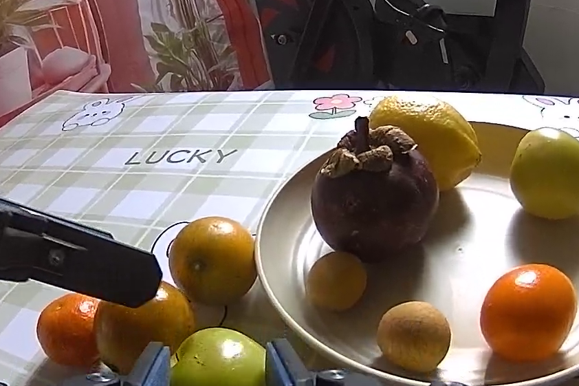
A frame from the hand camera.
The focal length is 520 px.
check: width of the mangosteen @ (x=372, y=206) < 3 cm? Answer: no
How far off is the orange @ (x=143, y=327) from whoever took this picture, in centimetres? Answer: 20.2 cm from the camera.
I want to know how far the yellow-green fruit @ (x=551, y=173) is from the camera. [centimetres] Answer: It's roughly 20.5 cm from the lens.
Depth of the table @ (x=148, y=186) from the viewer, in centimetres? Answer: Roughly 36.4 cm from the viewpoint.
